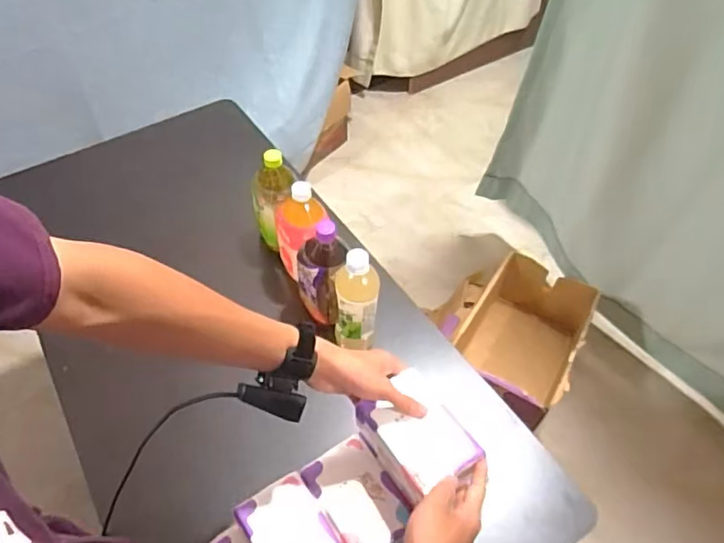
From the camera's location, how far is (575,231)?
67.39 inches

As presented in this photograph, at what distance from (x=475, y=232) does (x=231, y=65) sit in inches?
40.41

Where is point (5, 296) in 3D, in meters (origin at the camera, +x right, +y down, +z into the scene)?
(-0.229, 0.016, 0.337)

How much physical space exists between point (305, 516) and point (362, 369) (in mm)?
196

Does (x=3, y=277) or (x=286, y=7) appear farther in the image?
(x=286, y=7)

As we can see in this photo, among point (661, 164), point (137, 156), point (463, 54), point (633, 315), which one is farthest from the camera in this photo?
point (463, 54)

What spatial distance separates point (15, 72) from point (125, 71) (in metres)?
0.307

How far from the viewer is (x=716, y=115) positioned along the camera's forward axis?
53.19 inches

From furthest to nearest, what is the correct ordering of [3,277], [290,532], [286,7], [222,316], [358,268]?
1. [286,7]
2. [358,268]
3. [290,532]
4. [222,316]
5. [3,277]

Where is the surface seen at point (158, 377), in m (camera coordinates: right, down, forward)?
(-0.339, 0.176, 0.892)

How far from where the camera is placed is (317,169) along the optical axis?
2.212 m

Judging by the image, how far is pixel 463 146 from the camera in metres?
2.265

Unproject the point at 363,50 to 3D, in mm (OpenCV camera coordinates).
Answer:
(1, -919, 2294)

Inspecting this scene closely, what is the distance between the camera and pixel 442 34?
230.6 centimetres

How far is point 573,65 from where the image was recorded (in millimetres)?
1479

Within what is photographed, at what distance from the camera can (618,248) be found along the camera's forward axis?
1643mm

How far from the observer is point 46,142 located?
1.487 m

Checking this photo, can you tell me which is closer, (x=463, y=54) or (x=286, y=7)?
(x=286, y=7)

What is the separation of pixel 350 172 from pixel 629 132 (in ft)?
3.328

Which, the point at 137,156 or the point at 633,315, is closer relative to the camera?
the point at 137,156

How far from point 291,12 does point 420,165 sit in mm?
755

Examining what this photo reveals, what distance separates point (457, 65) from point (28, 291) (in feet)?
7.863

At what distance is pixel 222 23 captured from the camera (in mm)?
1759
